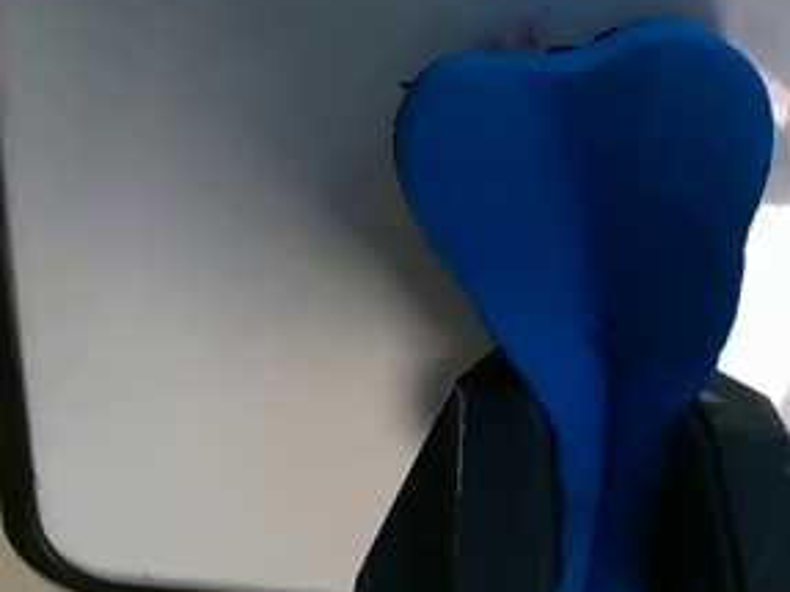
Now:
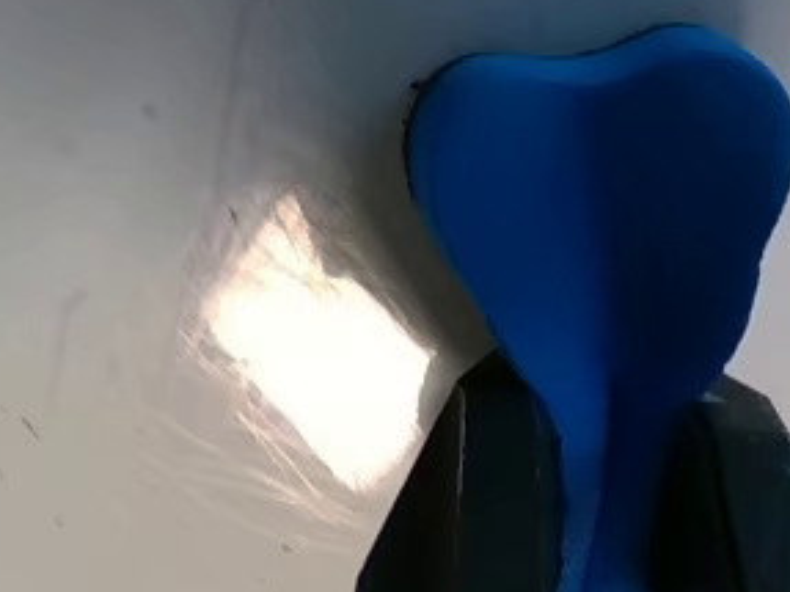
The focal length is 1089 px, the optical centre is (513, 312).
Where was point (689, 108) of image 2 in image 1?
moved
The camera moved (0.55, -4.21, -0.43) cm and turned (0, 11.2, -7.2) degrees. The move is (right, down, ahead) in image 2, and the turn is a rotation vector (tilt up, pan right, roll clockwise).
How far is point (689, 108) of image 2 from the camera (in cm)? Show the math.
Same point in image 1: it moved, so can't triangulate
Depth by eye: about 9.8 cm
